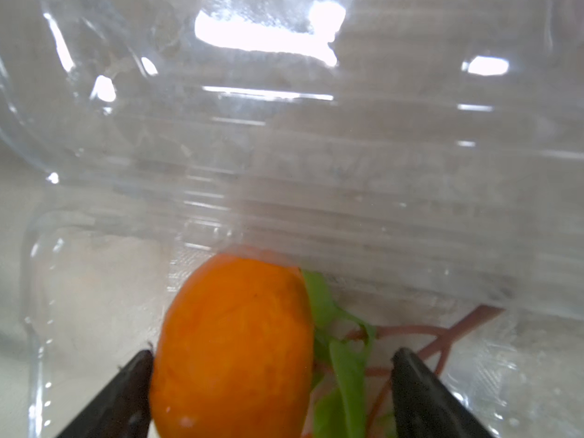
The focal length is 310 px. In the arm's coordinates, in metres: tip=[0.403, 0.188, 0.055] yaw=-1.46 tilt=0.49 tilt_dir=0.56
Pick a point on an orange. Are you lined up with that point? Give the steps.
Orange: at (237, 394)
Spot straight below the gripper: (276, 374)
Offset right in the image ≈ -0.004 m
Offset up in the image ≈ 0.006 m, after correcting for the viewing angle (in raw pixels, the point is below the landing spot)
Image right, in the arm's axes = (cos(yaw), sin(yaw)) = (cos(-1.46), sin(-1.46)) = (0.111, -0.994)
Image up, in the arm's axes = (-sin(yaw), cos(yaw)) = (0.994, 0.111)
Move = offset right · image right + offset up · image up = -0.004 · (0.111, -0.994) + 0.006 · (0.994, 0.111) = (0.006, 0.005) m
Target = tip + move = (0.403, 0.188) + (0.006, 0.005) = (0.409, 0.193) m
Length of the move = √(0.006² + 0.005²) = 0.008 m
Lined up (within 0.02 m)? 0.008 < 0.02, so yes
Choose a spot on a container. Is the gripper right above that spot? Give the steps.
Container: at (414, 106)
Spot straight below the gripper: (276, 374)
Offset right in the image ≈ 0.044 m
Offset up in the image ≈ 0.082 m
Image right, in the arm's axes = (cos(yaw), sin(yaw)) = (cos(-1.46), sin(-1.46)) = (0.111, -0.994)
Image up, in the arm's axes = (-sin(yaw), cos(yaw)) = (0.994, 0.111)
Move = offset right · image right + offset up · image up = 0.044 · (0.111, -0.994) + 0.082 · (0.994, 0.111) = (0.086, -0.035) m
Target = tip + move = (0.403, 0.188) + (0.086, -0.035) = (0.489, 0.153) m
Length of the move = √(0.086² + (-0.035)²) = 0.093 m
Lined up (within 0.02 m)? 0.093 ≥ 0.02, so no
